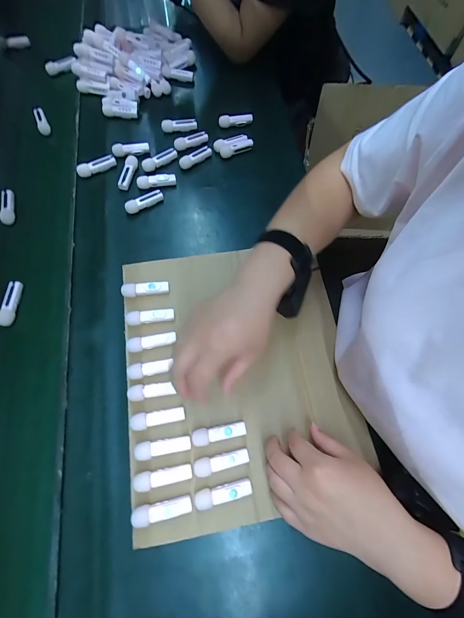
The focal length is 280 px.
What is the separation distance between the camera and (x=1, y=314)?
1.286 feet

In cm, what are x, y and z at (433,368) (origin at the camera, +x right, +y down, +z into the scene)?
(16.5, 4.8, 23.0)

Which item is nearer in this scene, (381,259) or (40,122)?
(381,259)

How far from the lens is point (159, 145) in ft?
1.759

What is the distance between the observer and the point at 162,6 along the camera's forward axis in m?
0.655

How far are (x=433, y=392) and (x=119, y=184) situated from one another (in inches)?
20.07

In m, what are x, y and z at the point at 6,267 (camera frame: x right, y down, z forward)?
(-0.350, -0.066, 0.437)

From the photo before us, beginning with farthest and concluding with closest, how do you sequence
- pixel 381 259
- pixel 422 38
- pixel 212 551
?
1. pixel 422 38
2. pixel 212 551
3. pixel 381 259

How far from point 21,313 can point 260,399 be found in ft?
1.182

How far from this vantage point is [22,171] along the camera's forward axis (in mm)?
491

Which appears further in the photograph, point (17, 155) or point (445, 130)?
point (17, 155)

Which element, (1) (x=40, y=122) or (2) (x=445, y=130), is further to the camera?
(1) (x=40, y=122)

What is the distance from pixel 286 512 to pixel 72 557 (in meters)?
0.239

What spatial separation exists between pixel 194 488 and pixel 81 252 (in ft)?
1.228

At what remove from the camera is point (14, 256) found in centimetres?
44.7

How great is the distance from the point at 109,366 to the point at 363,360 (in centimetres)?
30.5

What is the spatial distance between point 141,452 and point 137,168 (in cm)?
44.8

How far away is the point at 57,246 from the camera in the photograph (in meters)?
0.453

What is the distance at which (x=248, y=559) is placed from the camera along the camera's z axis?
0.314 m

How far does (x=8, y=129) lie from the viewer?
511 mm

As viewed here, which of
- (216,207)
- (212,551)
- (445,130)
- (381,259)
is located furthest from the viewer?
(216,207)

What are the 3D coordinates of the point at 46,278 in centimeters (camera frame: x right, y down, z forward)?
(-28.3, -4.7, 42.9)

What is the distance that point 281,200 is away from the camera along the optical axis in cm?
51.3
